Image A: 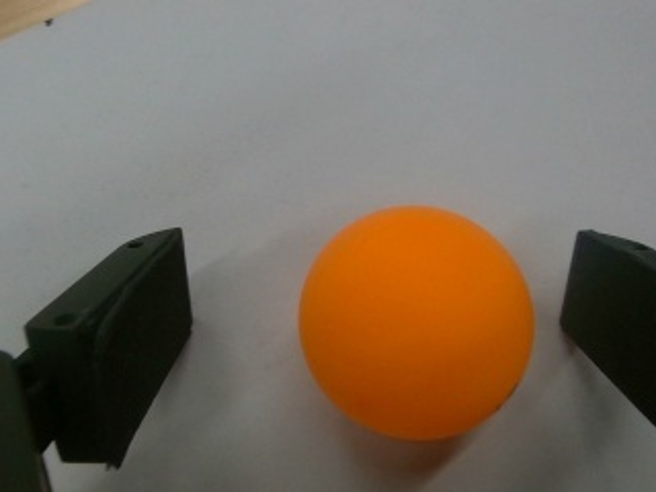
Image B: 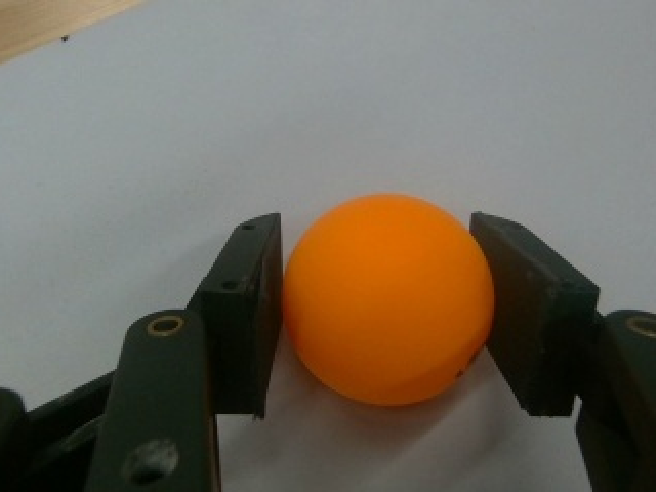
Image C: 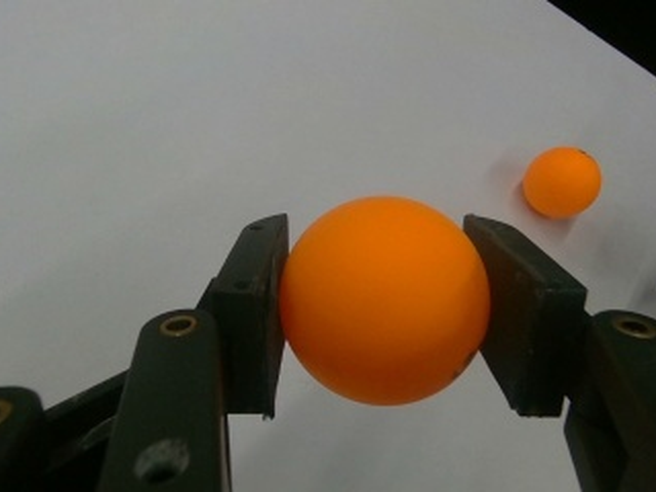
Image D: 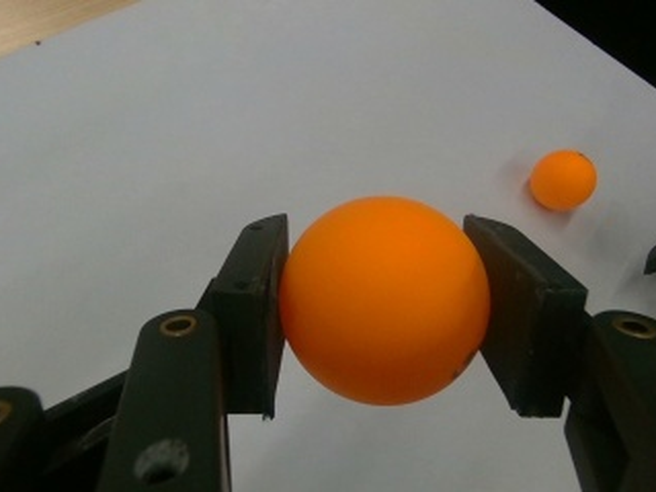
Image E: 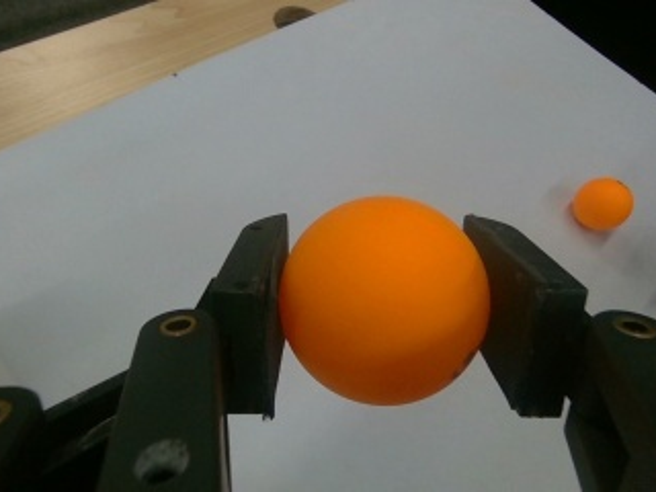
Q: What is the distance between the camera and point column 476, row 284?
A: 0.083 meters
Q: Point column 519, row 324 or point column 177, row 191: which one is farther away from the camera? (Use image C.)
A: Point column 177, row 191
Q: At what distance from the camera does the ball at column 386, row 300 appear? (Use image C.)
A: 0.077 meters
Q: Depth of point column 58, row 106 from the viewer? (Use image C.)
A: 0.213 meters
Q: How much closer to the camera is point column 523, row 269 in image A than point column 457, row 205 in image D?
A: 0.184 meters
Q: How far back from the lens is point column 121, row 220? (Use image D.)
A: 0.229 meters
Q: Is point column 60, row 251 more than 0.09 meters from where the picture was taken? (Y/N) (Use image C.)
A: Y
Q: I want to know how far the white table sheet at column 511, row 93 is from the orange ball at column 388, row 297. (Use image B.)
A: 0.102 meters
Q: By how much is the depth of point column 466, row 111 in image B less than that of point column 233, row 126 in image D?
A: 0.135 meters
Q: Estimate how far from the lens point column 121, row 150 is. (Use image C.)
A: 0.211 meters
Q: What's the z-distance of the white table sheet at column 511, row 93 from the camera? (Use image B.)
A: 0.142 meters
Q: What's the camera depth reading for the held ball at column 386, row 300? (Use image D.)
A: 0.077 meters
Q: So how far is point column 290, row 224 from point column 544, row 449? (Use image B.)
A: 0.079 meters
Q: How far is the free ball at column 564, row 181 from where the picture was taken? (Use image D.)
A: 0.283 meters
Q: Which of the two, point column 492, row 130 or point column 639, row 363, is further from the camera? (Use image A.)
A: Point column 492, row 130
